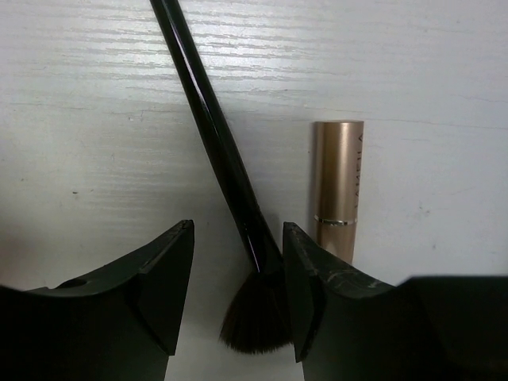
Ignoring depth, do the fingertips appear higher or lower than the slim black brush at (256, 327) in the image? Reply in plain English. In the image, the fingertips appear higher than the slim black brush at (256, 327).
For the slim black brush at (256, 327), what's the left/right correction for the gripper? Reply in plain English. 1.1 centimetres to the right, roughly.
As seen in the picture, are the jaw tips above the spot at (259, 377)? Yes.
